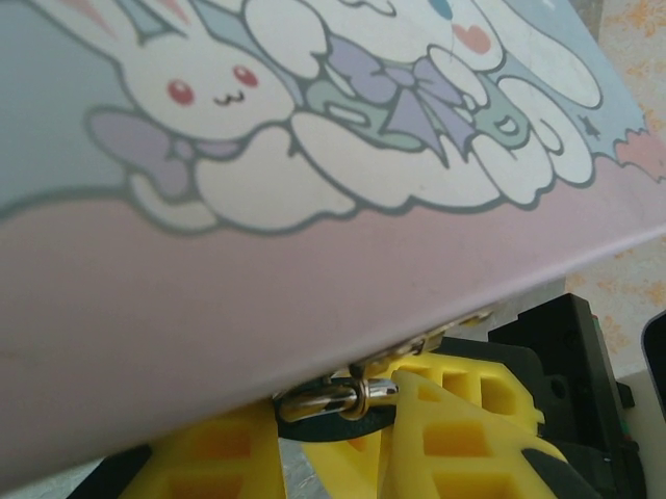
I'm trying to figure out if the surface at (21,411) or the surface at (265,454) is closer to the camera. Which?
=> the surface at (21,411)
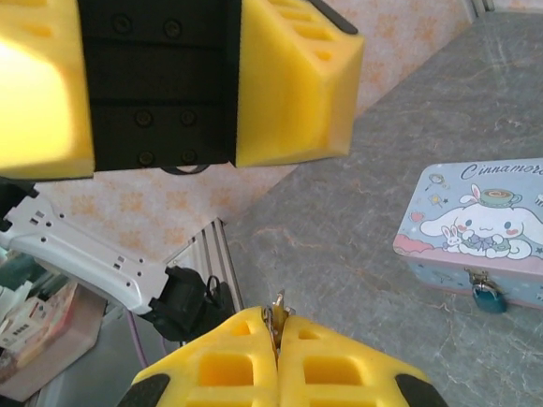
I'm trying to figure out if the tin box at (502,220) or the surface at (344,31) is closer to the camera. Which?
=> the surface at (344,31)
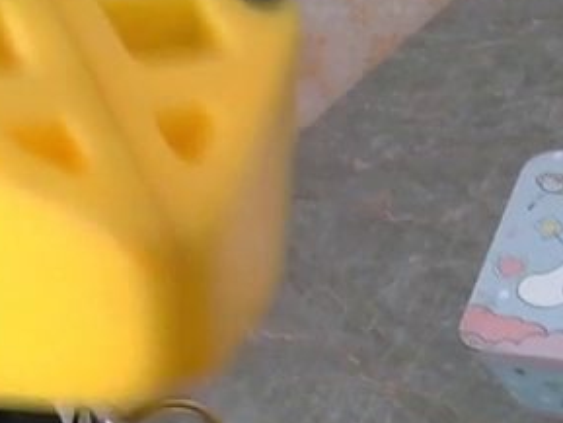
I'm trying to figure out if the surface at (486,174) or the surface at (262,154) is closer to the camera. Which?
=> the surface at (262,154)
